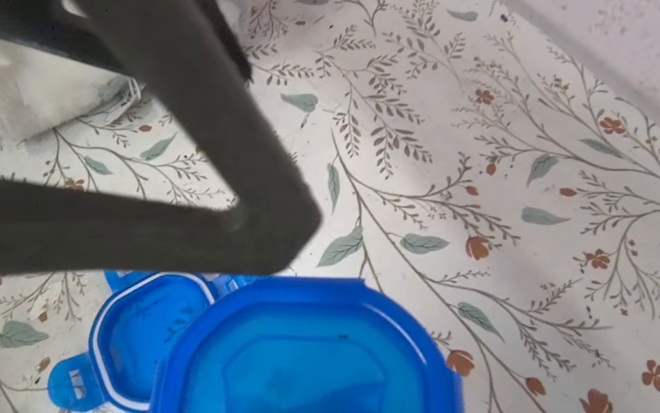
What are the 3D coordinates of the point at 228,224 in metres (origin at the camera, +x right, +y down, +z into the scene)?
(-0.017, 0.003, 0.076)

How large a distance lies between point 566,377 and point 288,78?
28.7cm

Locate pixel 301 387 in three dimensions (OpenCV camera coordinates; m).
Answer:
(-0.008, 0.046, 0.123)

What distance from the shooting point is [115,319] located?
28.2cm

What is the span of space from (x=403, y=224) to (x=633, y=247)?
0.15m

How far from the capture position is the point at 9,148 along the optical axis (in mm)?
362

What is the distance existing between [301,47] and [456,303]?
0.809ft

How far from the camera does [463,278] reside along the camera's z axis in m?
0.30

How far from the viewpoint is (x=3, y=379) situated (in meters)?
0.27

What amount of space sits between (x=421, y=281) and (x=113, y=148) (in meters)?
0.25

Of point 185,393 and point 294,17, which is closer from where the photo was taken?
point 185,393

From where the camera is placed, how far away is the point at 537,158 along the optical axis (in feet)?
1.15

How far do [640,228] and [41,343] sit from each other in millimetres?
394

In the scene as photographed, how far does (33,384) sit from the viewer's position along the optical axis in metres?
0.27

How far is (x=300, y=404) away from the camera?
0.396 ft

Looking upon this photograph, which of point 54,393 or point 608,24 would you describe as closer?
point 54,393

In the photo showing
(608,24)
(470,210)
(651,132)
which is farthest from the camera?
(608,24)

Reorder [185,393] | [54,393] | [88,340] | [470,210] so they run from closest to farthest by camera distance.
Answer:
[185,393] → [54,393] → [88,340] → [470,210]

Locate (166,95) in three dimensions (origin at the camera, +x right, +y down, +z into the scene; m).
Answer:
(-0.021, -0.013, 0.061)

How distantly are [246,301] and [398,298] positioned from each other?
0.17 meters

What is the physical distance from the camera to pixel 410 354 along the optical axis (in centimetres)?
12.8

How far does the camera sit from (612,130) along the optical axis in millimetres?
364

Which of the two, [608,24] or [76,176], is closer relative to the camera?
[76,176]
